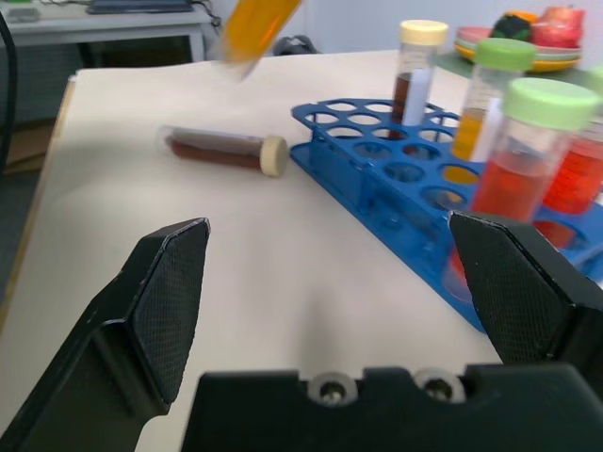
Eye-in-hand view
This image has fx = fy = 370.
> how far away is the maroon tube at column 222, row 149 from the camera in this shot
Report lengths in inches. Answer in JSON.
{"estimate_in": 13.1}
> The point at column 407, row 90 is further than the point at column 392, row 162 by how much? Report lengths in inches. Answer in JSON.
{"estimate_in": 1.6}
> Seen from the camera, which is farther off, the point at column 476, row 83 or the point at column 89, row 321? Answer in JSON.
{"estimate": "point at column 476, row 83"}
